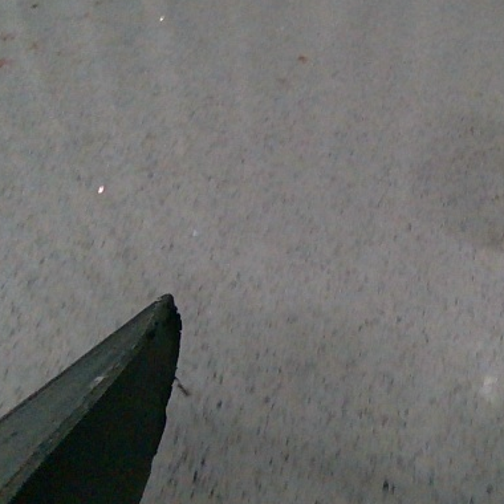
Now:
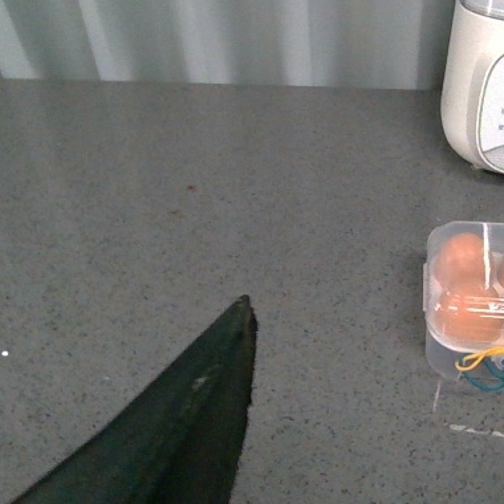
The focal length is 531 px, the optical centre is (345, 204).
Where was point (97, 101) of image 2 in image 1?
out of view
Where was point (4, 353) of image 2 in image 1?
[100, 189]
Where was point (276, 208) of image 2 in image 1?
[391, 94]
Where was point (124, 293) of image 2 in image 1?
[221, 153]
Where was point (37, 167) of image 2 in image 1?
[150, 16]
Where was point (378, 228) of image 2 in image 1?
[503, 133]
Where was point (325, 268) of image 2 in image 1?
[438, 164]
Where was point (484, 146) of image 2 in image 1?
out of view
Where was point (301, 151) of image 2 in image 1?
[425, 39]
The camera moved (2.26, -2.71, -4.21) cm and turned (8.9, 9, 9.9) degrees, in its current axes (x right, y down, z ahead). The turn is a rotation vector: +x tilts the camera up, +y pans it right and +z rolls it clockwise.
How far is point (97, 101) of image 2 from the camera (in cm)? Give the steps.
Same point in image 1: out of view, so can't triangulate
Estimated depth ≈ 72.7 cm
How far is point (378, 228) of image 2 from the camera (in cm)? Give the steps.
Same point in image 1: (503, 133)
Lens distortion: small
Without the rotation = (503, 133) rotated by (-8.9, -9, -9.9) degrees = (408, 199)
Shift in x = 408 - 378 = 30 px
Pixels from centre = 408 - 345 = 63 px
Depth = (focal length * move right - pixels from centre * move ahead) / shift = (531 * 2.26 - 63 * (-4.21)) / 30 = (1200.06 - (-265.23)) / 30 = 1465.29 / 30 = 48.8 cm
